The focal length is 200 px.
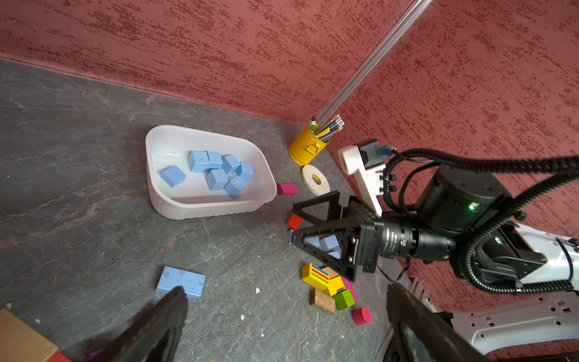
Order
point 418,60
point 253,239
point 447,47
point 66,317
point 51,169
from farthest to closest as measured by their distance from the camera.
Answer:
point 418,60, point 447,47, point 253,239, point 51,169, point 66,317

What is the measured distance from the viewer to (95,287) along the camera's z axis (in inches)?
9.79

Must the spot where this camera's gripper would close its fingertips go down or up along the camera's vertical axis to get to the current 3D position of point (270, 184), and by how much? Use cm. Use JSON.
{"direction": "up", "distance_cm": 4.0}

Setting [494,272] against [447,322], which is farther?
[447,322]

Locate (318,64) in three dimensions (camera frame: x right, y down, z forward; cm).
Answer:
(10.7, -36.8, 69.4)

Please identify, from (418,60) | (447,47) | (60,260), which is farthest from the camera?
(418,60)

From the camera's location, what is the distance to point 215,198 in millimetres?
422

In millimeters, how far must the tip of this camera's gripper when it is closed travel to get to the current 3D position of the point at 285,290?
348

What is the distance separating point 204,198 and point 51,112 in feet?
0.875

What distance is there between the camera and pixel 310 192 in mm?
655

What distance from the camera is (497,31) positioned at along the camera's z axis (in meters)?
0.591

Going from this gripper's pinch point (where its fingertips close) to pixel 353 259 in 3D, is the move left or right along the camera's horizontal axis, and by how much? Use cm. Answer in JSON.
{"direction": "right", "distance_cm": 7.2}

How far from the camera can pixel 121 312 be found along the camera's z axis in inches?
9.84

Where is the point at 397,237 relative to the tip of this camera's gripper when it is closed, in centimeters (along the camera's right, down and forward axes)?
(13.7, 1.7, 15.7)

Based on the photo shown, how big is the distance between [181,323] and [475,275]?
12.40 inches

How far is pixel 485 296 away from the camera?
0.646 m

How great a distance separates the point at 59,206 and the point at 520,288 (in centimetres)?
58.7

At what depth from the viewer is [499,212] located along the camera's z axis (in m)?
0.215

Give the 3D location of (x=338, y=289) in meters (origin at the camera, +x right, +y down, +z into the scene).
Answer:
(0.119, 0.240, 0.473)

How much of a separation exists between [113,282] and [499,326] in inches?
24.99

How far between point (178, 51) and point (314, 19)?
35.8 centimetres

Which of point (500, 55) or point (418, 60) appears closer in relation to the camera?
point (500, 55)

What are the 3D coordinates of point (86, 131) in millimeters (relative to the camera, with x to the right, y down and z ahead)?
(-338, -76, 342)

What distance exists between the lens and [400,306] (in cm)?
8.5

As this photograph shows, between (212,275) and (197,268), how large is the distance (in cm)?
2.6

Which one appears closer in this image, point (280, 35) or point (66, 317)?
point (66, 317)

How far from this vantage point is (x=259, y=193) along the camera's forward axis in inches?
19.18
